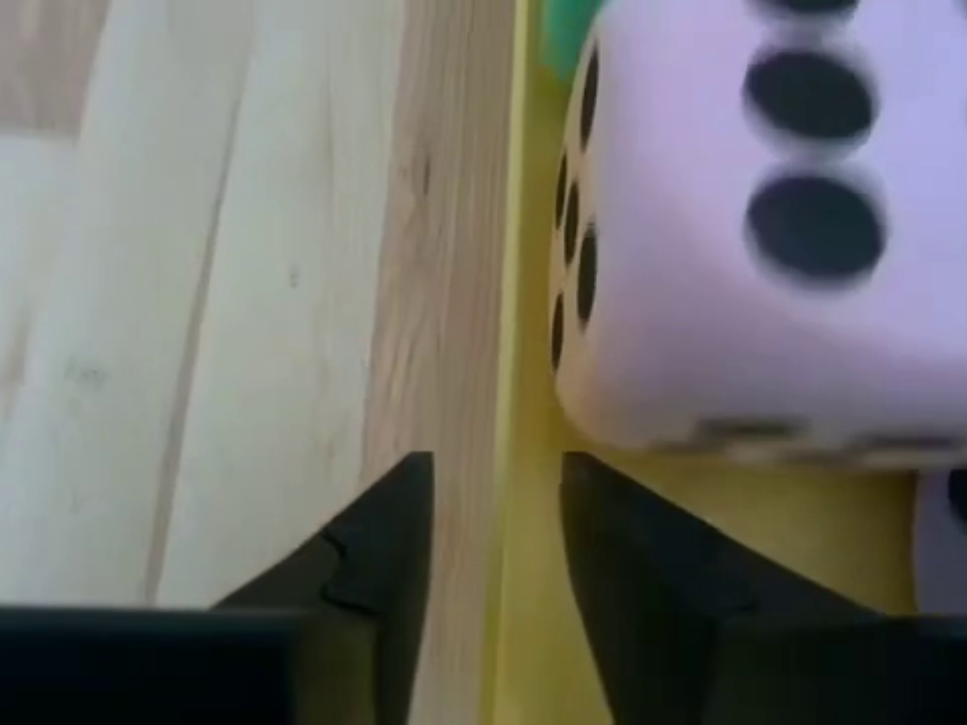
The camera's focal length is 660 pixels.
Which side of the pink die at 812,305 would you tap to send it away from the middle of the picture, right or left?
left
Relative to the pink die at 812,305, is steering to the left a move toward or away from it?
away from
Does the right side of the frame lie nearer to the yellow tray at 822,520 than the left side does?
yes
